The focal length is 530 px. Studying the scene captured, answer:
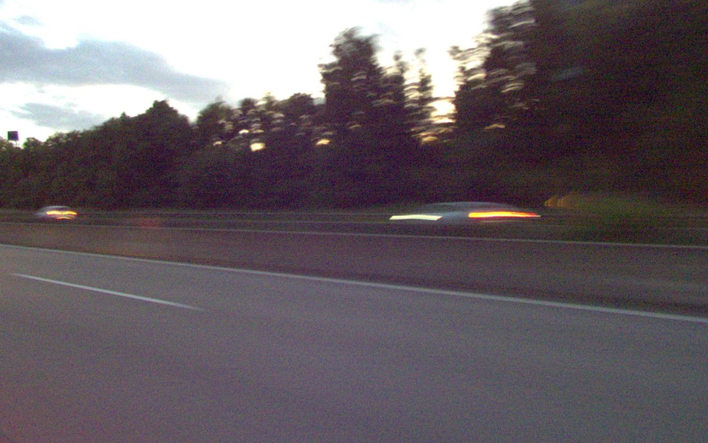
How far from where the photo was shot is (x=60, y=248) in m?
18.7

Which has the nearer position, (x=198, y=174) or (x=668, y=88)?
(x=668, y=88)

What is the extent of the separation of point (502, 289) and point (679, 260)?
2490 mm

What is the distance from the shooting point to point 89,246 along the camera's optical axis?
17552 mm

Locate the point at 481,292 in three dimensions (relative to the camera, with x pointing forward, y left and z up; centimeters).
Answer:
(923, -210, -114)

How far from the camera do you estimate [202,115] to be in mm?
62977

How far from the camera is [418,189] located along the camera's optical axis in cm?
4054

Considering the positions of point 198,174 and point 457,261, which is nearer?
point 457,261

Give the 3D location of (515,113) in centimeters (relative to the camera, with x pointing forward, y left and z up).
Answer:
(3715, -1081, 712)

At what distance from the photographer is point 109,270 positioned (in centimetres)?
1257

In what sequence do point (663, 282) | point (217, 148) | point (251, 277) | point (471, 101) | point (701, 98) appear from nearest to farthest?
point (663, 282), point (251, 277), point (701, 98), point (471, 101), point (217, 148)

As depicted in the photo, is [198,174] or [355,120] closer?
[355,120]

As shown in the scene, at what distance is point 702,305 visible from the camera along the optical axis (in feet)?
25.2

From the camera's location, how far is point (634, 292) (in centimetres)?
813

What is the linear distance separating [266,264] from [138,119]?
5458 centimetres

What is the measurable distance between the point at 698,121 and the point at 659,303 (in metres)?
24.0

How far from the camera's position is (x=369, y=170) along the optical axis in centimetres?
4102

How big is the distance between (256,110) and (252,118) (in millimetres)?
3578

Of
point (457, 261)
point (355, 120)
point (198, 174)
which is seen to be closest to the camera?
point (457, 261)

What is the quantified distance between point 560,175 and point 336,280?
2737cm

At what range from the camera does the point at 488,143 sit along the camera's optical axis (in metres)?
36.4

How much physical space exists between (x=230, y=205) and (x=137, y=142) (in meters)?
15.9

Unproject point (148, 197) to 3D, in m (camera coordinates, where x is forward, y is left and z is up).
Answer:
(58.59, 23.34, 2.58)
